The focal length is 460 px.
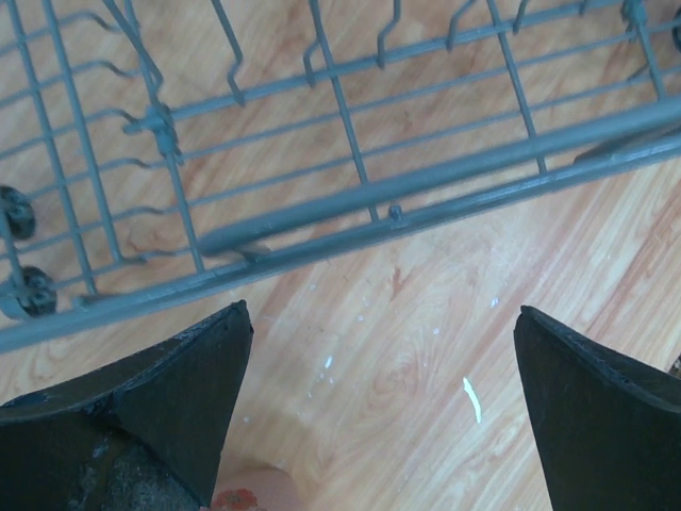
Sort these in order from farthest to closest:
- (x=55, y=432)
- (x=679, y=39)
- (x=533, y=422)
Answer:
(x=679, y=39) > (x=533, y=422) > (x=55, y=432)

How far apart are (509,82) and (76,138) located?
30.9 centimetres

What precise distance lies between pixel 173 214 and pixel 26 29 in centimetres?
16.5

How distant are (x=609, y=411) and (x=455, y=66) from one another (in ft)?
0.96

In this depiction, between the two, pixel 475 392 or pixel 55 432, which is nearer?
pixel 55 432

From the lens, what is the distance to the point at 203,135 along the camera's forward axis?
33.4cm

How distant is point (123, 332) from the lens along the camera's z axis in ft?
1.10

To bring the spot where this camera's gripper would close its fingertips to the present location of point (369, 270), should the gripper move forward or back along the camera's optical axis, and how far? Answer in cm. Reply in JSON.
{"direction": "forward", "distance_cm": 17.7}

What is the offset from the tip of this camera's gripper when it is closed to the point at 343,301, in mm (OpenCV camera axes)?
(-11, 14, 178)

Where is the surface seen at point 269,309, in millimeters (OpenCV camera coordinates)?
(-49, 38, 330)

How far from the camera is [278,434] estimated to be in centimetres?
32.9

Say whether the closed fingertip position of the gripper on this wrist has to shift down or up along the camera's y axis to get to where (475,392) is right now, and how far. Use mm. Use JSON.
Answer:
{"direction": "down", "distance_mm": 79}

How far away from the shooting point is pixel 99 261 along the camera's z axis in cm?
33.7

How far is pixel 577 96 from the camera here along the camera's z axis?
1.034 ft

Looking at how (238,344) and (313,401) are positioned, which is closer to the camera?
(238,344)

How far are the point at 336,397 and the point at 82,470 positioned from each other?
268 mm

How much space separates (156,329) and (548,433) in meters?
0.29

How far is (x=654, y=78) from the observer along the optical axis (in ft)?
1.02

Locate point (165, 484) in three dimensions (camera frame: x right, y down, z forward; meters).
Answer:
(-0.035, 0.046, 0.094)

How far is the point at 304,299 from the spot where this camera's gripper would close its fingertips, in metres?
0.18

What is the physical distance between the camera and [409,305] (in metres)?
0.32

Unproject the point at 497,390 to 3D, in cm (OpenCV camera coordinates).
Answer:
(11.3, 9.7, 31.9)

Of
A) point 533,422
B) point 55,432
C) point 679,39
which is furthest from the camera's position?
point 679,39

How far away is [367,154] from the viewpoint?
1.062 feet

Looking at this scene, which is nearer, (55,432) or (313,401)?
(55,432)

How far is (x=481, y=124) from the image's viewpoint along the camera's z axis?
12.58 inches

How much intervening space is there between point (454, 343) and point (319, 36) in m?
0.23
